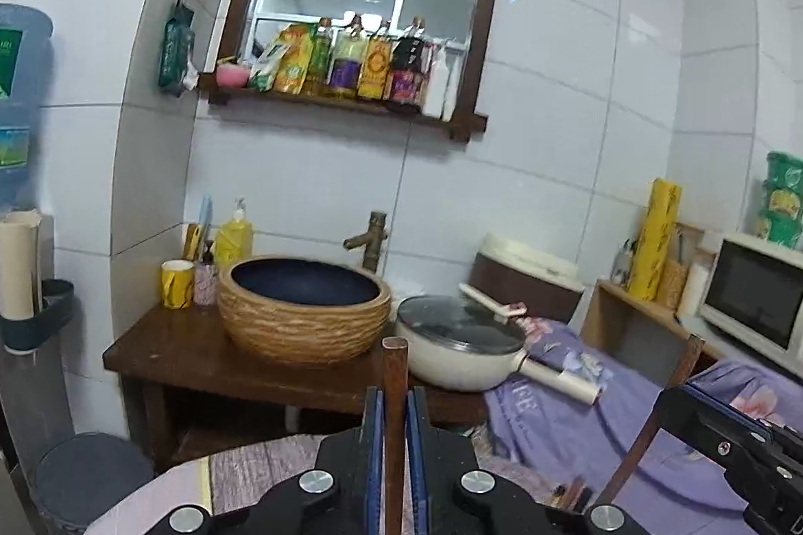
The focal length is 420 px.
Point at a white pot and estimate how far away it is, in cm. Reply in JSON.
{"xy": [461, 348], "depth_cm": 77.7}
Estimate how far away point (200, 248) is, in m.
1.033
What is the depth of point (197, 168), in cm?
103.7
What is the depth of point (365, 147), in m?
1.075
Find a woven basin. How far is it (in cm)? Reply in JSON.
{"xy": [303, 314], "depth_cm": 73.9}
